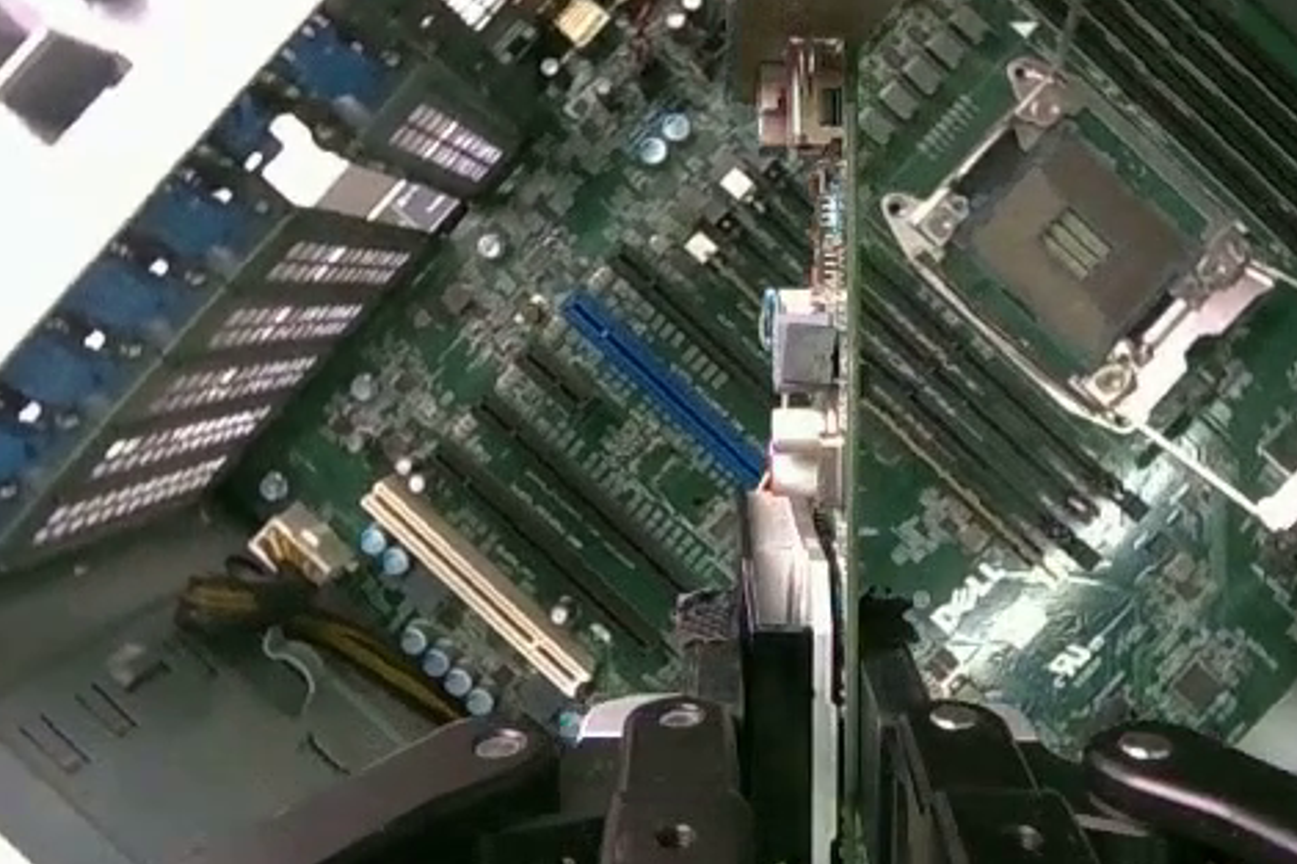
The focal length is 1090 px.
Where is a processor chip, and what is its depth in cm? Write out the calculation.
Position in the image: (1088, 258)
Endpoints: (1012, 180), (1146, 314)
Span in pixels = sqrt((1146 - 1012)^2 + (314 - 180)^2) = 190 px
Real span ≈ 5.7 cm
Distance = focal length * real span / span in pixels = 1090 * 5.7 / 190 = 32.7 cm
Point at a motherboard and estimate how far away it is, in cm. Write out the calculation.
Position in the image: (1187, 390)
Endpoints: (536, 61), (1260, 714)
Span in pixels = sqrt((1260 - 536)^2 + (714 - 61)^2) = 975 px
Real span ≈ 29.4 cm
Distance = focal length * real span / span in pixels = 1090 * 29.4 / 975 = 32.9 cm
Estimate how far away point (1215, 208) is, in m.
0.326
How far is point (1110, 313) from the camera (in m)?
0.326
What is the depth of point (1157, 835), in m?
0.095
